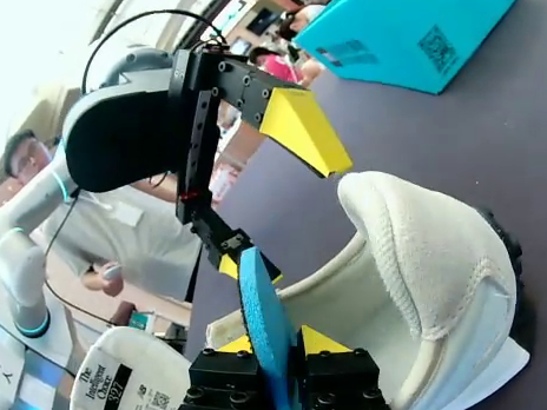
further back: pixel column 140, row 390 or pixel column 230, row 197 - Pixel column 230, row 197
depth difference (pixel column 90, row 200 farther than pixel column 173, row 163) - 53.5 centimeters
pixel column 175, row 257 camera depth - 83.1 centimeters
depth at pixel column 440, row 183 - 16.9 centimeters
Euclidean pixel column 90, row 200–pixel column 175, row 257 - 38.5 centimeters
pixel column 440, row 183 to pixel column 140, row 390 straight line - 25.3 centimeters
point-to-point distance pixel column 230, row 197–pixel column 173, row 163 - 63.4 centimeters
